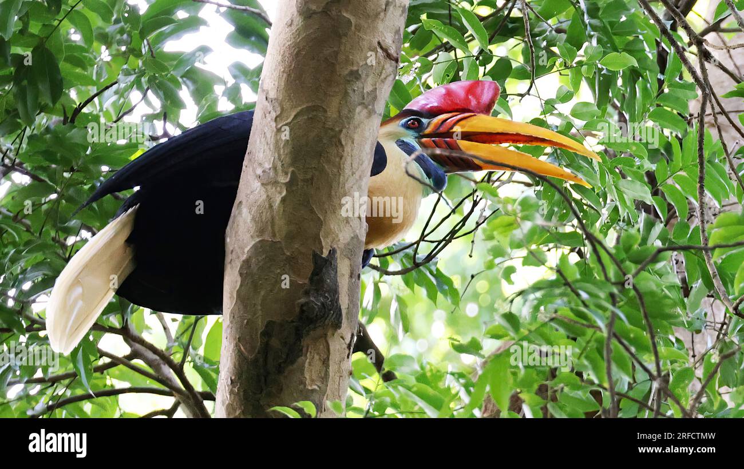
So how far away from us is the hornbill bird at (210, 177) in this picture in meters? approximately 1.22 meters
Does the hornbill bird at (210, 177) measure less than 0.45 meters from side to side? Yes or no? yes
